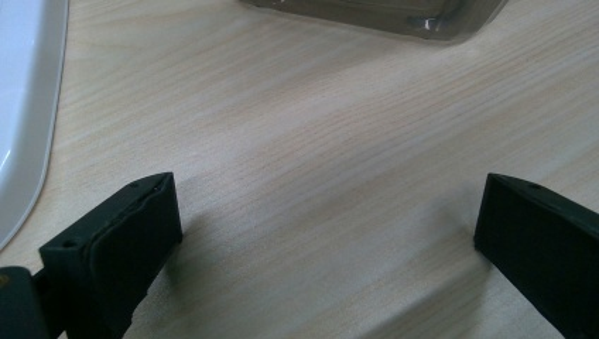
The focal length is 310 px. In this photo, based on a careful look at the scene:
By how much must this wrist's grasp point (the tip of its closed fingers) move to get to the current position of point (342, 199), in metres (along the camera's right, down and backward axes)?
(0.006, 0.003, 0.005)

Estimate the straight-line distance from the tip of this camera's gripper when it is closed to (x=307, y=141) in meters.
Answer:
0.020

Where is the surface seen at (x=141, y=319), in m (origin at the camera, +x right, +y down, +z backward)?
(-0.048, 0.046, -0.093)

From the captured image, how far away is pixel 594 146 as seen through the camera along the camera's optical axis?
0.382 ft

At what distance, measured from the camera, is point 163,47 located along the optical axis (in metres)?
0.138

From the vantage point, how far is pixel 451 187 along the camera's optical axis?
0.110 metres

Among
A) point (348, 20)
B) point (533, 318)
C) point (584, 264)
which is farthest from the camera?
point (348, 20)

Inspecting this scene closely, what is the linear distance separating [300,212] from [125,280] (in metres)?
0.057

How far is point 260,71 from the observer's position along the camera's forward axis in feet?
0.433

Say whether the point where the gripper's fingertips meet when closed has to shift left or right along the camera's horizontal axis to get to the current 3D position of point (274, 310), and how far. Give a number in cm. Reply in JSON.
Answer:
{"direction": "left", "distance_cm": 1.7}

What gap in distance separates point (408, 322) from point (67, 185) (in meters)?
0.127

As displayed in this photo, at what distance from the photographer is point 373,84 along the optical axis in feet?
0.423

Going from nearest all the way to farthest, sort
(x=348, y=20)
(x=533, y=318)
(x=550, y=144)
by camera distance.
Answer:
(x=533, y=318) < (x=550, y=144) < (x=348, y=20)

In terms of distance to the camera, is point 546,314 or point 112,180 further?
point 112,180

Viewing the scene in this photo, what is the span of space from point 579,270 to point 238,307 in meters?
0.085

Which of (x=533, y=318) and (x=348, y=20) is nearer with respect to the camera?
(x=533, y=318)

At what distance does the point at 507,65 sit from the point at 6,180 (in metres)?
0.201

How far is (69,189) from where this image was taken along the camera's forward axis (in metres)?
0.111

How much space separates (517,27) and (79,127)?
19.7cm

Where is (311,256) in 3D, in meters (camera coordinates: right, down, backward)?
(0.004, 0.028, -0.101)

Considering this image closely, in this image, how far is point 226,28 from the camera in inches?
5.60

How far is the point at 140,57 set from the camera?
0.445 feet

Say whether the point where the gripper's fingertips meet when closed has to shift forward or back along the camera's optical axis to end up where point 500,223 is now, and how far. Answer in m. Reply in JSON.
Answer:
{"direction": "back", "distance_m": 0.035}

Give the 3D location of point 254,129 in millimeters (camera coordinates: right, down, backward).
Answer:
(-18, -16, -120)

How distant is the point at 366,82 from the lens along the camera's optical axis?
12.9 cm

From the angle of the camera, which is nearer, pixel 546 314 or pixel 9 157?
pixel 546 314
